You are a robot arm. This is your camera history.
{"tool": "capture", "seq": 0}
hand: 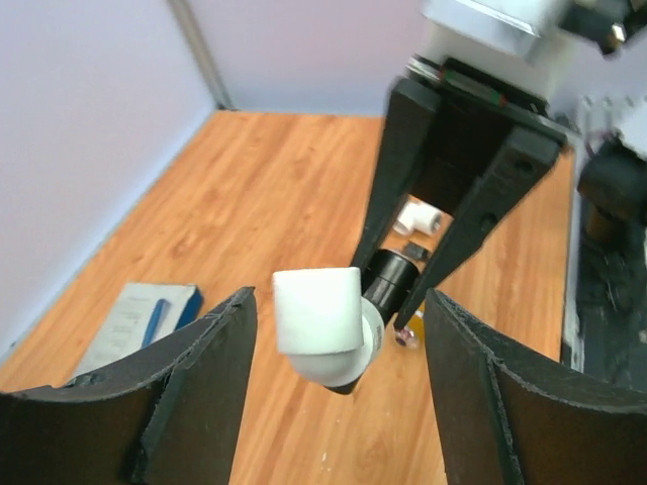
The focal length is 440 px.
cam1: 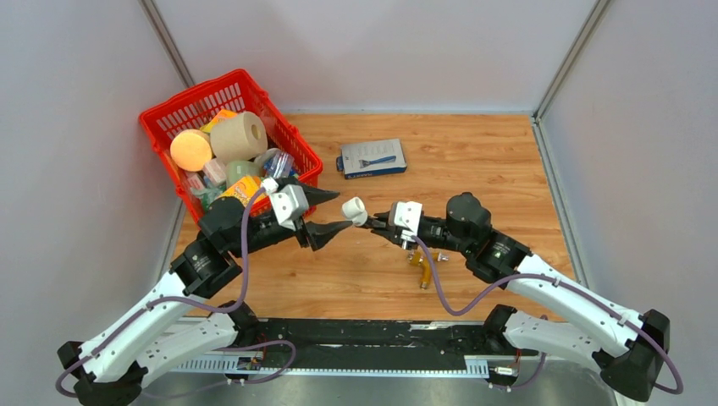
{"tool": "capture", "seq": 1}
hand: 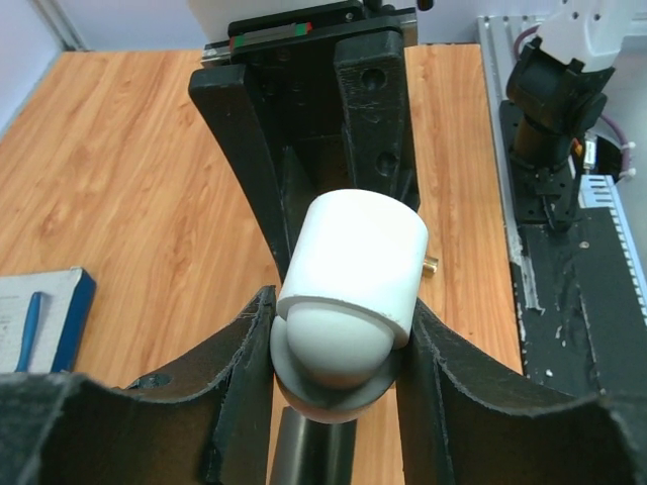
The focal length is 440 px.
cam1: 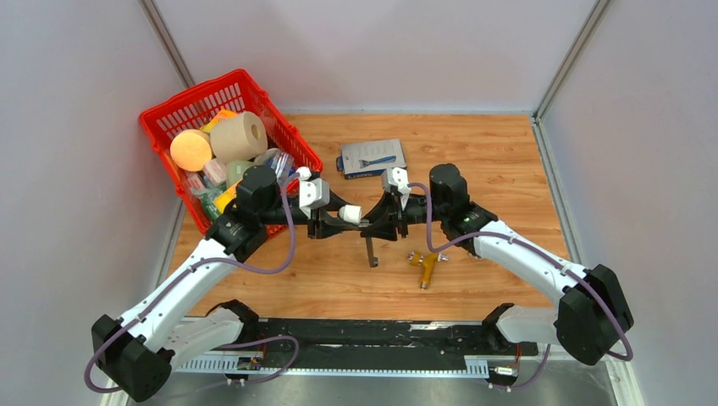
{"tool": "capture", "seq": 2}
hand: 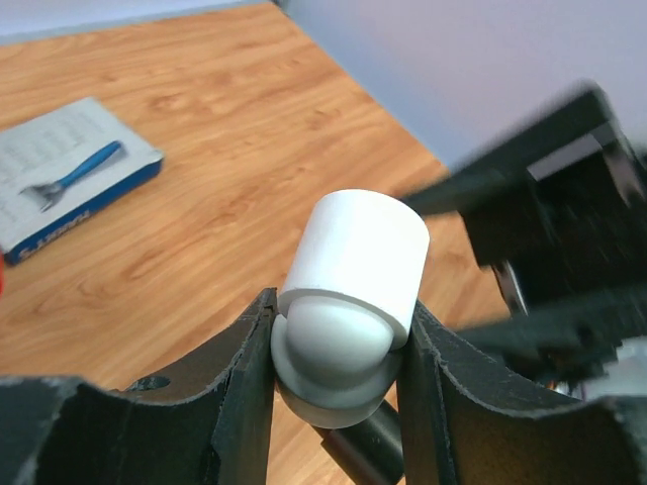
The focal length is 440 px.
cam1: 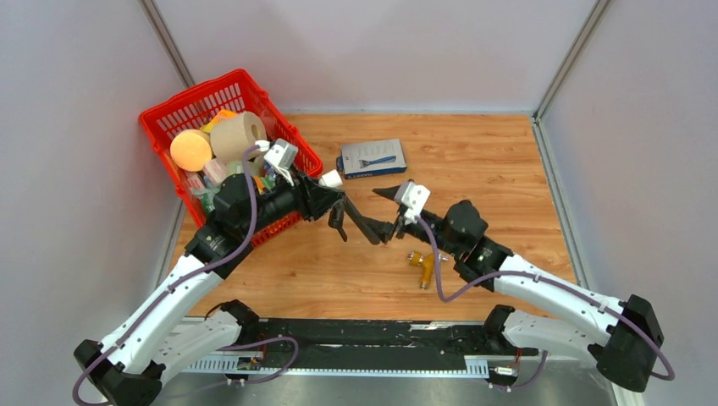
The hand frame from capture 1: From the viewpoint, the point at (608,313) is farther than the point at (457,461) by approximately 338 millimetres.
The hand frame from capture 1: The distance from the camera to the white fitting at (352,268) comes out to 102 millimetres.
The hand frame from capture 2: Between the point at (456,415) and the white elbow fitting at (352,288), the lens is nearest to the point at (456,415).
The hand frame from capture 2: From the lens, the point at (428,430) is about 82 millimetres away.
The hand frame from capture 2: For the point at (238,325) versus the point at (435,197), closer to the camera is the point at (238,325).
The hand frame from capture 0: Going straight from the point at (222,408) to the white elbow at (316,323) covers 56 millimetres.
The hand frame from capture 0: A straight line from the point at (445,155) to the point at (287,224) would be 477 millimetres long.
